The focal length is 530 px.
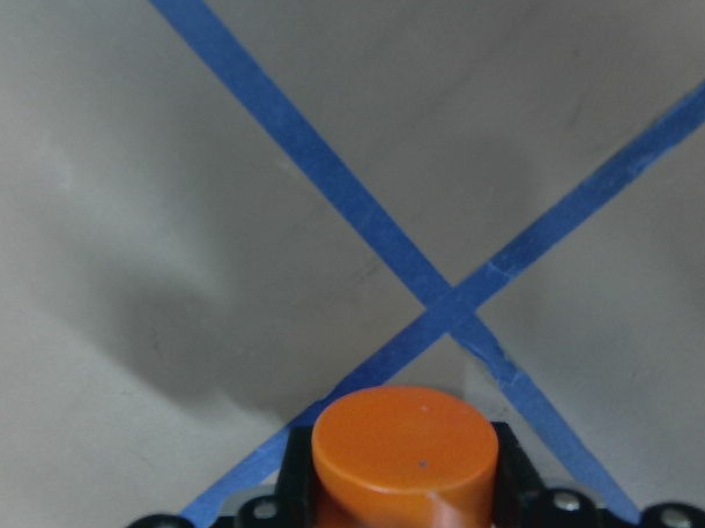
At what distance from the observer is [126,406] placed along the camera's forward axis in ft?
0.561

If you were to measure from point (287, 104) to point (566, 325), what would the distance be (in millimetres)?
113

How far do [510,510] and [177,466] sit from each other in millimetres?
108

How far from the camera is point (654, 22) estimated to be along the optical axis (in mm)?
152

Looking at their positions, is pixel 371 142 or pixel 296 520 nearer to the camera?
pixel 296 520

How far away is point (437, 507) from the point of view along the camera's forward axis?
123 millimetres

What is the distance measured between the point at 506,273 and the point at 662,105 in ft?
0.222

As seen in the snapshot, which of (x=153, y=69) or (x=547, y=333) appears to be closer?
(x=153, y=69)

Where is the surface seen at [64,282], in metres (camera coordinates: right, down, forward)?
(-0.085, 0.005, 0.159)

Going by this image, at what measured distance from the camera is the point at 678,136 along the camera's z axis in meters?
0.161

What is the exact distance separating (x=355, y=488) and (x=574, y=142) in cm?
11.6

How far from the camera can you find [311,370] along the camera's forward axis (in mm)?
172

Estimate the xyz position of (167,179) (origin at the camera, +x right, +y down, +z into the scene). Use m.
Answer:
(-0.053, -0.024, 0.153)

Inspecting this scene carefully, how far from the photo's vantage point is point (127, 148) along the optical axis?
0.150m

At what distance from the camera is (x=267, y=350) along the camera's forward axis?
6.67 inches

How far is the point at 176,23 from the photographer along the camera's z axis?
143 mm

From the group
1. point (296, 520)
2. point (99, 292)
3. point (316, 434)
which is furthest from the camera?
point (99, 292)

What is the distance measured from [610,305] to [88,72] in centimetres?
17.2

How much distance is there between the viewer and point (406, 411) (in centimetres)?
15.0

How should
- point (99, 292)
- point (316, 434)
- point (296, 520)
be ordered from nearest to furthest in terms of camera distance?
point (296, 520) → point (316, 434) → point (99, 292)

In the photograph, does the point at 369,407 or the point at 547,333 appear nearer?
the point at 369,407

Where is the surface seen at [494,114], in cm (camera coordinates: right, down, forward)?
(4.1, -4.4, 15.5)

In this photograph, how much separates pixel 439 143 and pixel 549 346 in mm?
76
